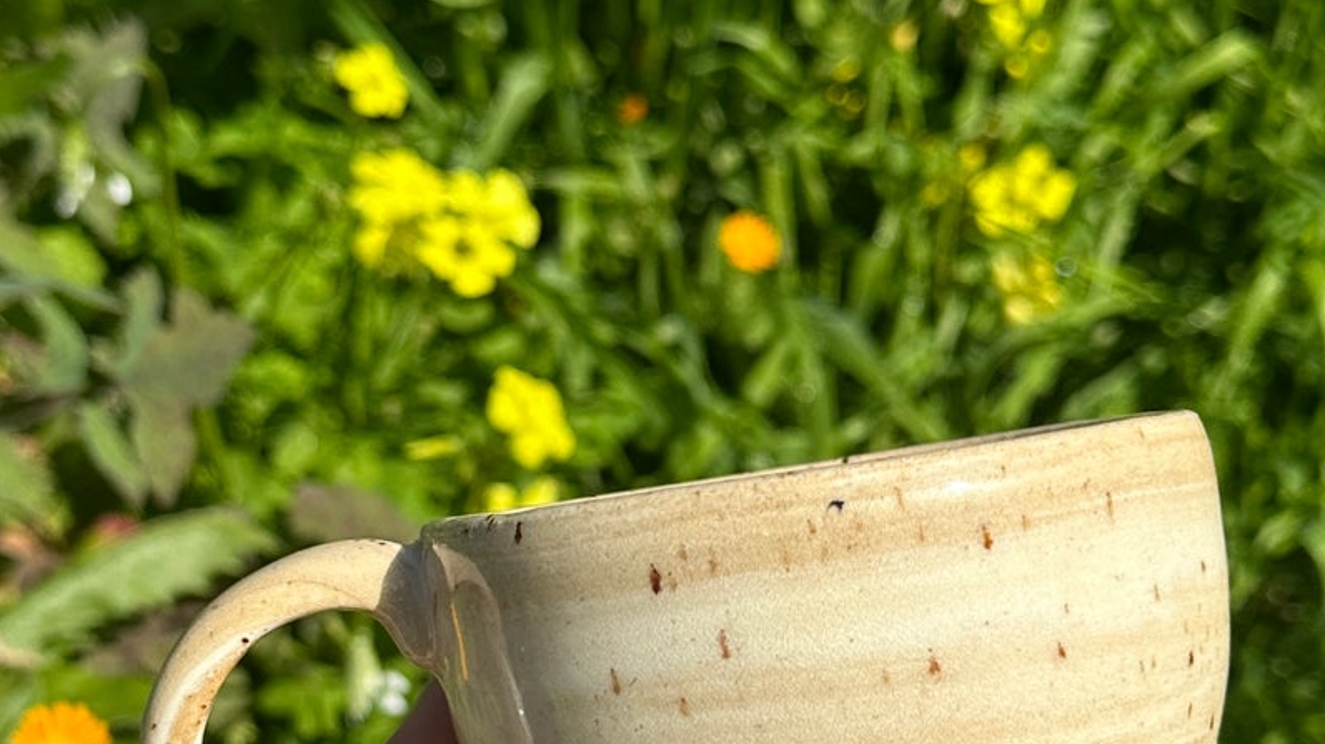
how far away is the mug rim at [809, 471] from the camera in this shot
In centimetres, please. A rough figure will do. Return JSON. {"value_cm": 34}
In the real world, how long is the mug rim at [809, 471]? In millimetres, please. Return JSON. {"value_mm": 90}
